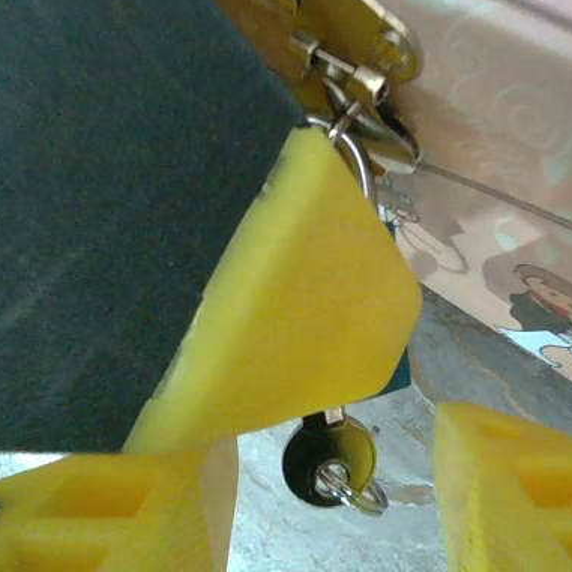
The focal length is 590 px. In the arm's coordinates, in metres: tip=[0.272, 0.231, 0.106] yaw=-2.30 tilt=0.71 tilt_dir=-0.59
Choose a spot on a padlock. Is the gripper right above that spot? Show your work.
Padlock: at (401, 373)
Going straight down, the gripper lands at: (335, 434)
Gap right in the picture ≈ 0.010 m
Gap up in the picture ≈ 0.009 m
Picture right, in the arm's axes = (cos(yaw), sin(yaw)) = (cos(-2.30), sin(-2.30)) = (-0.666, -0.746)
Picture up, in the arm's axes = (-sin(yaw), cos(yaw)) = (0.746, -0.666)
Move = gap right * picture right + gap up * picture up = 0.010 * (-0.666, -0.746) + 0.009 * (0.746, -0.666) = (0.000, -0.013) m
Goal = tip + move = (0.272, 0.231) + (0.000, -0.013) = (0.272, 0.218) m
Distance to move = sqrt(0.000^2 + (-0.013)^2) = 0.013 m
Lined up (within 0.02 m)? 0.013 < 0.02, so yes
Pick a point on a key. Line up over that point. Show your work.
Key: at (338, 455)
Going straight down, the gripper lands at: (335, 434)
Gap right in the picture ≈ 0.001 m
Gap up in the picture ≈ -0.002 m
Picture right, in the arm's axes = (cos(yaw), sin(yaw)) = (cos(-2.30), sin(-2.30)) = (-0.666, -0.746)
Picture up, in the arm's axes = (-sin(yaw), cos(yaw)) = (0.746, -0.666)
Move = gap right * picture right + gap up * picture up = 0.001 * (-0.666, -0.746) + (-0.002) * (0.746, -0.666) = (-0.002, 0.001) m
Goal = tip + move = (0.272, 0.231) + (-0.002, 0.001) = (0.270, 0.232) m
Distance to move = sqrt((-0.002)^2 + 0.001^2) = 0.002 m
Lined up already (within 0.02 m)? 0.002 < 0.02, so yes
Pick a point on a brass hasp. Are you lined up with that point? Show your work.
Brass hasp: at (344, 38)
Going straight down, the gripper lands at: (335, 434)
Gap right in the picture ≈ 0.006 m
Gap up in the picture ≈ 0.048 m
Picture right, in the arm's axes = (cos(yaw), sin(yaw)) = (cos(-2.30), sin(-2.30)) = (-0.666, -0.746)
Picture up, in the arm's axes = (-sin(yaw), cos(yaw)) = (0.746, -0.666)
Move = gap right * picture right + gap up * picture up = 0.006 * (-0.666, -0.746) + 0.048 * (0.746, -0.666) = (0.032, -0.036) m
Goal = tip + move = (0.272, 0.231) + (0.032, -0.036) = (0.304, 0.195) m
Distance to move = sqrt(0.032^2 + (-0.036)^2) = 0.048 m
Lined up (within 0.02 m)? 0.048 >= 0.02, so no
